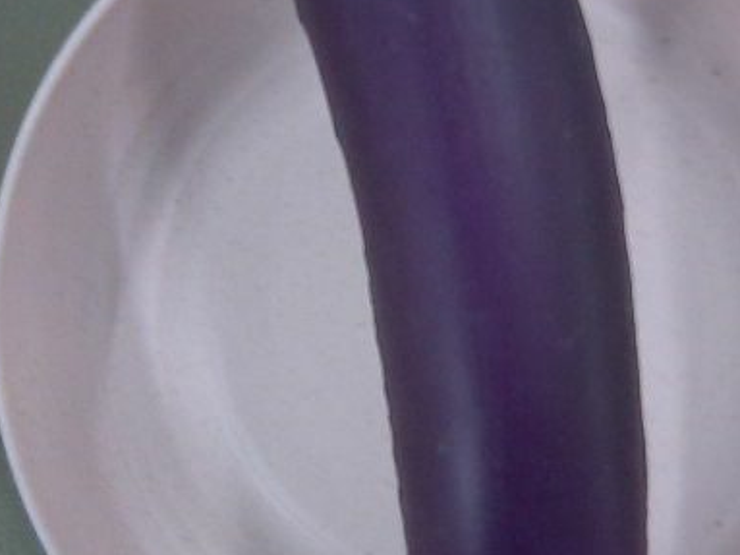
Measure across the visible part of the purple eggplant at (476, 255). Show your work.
Physical span: about 2.9 cm
Opposite edges: (369, 275), (622, 229)
Span in the image = sqrt((622 - 369)^2 + (275 - 229)^2) = 257 px
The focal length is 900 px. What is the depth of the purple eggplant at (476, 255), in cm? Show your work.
Distance = focal length * physical span / span in the image = 900 * 2.9 / 257 = 10.2 cm
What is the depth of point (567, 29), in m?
0.098
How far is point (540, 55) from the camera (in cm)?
9.4
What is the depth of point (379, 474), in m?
0.218
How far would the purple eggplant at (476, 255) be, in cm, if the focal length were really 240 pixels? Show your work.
Distance = focal length * physical span / span in the image = 240 * 2.9 / 257 = 2.7 cm
